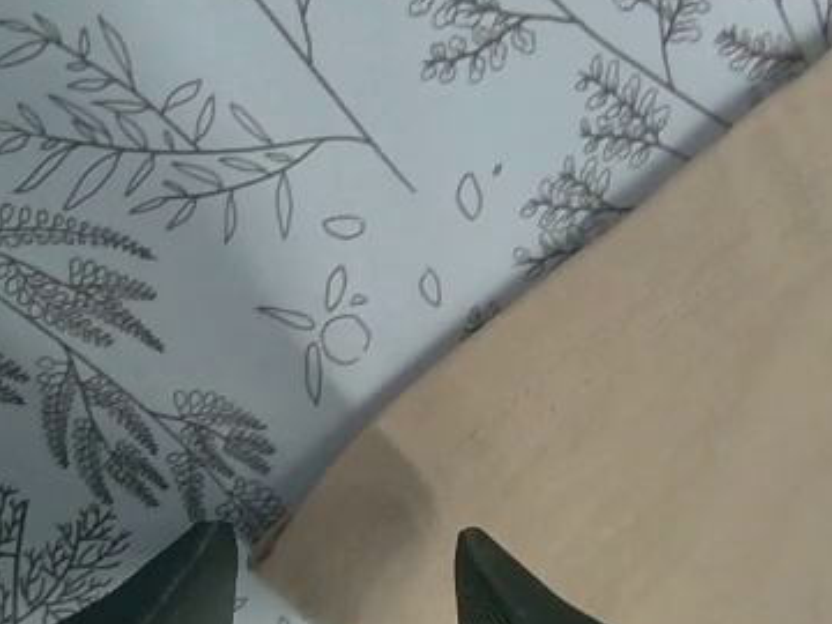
Report the distance the tan cloth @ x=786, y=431 lies ahead of the fingertips along the gripper's heading. (Unit: meters) Just the number.

0.037

need to line the fingers up with the tan cloth, which way, left or right?

right

